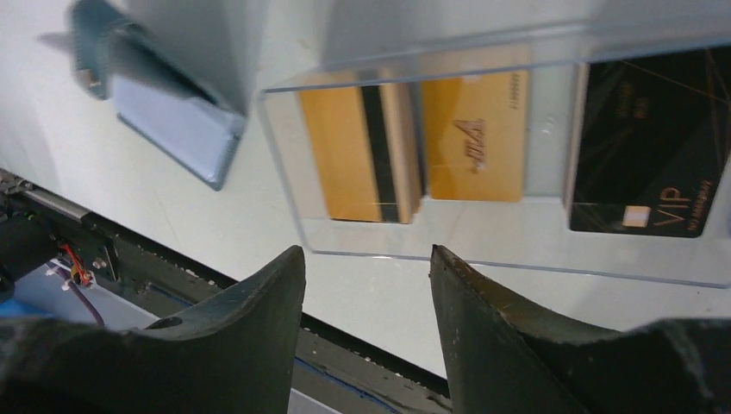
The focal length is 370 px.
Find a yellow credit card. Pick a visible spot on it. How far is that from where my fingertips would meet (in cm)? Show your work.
Where the fingertips would meet: at (367, 251), depth ≈ 14.9 cm
Yellow credit card: at (476, 105), depth ≈ 19.8 cm
Ahead = object depth - fingertip depth = 19.8 - 14.9 = 4.9 cm
Right of the fingertips ≈ 5.8 cm
Down from the fingertips ≈ -7.2 cm
Total distance = sqrt(ahead^2 + right^2 + down^2) = sqrt(4.9^2 + 5.8^2 + (-7.2)^2) = 10.5 cm
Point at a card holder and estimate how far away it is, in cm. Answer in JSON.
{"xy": [173, 109], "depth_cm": 26.6}
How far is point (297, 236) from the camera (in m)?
0.306
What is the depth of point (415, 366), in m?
0.344
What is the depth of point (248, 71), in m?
0.240
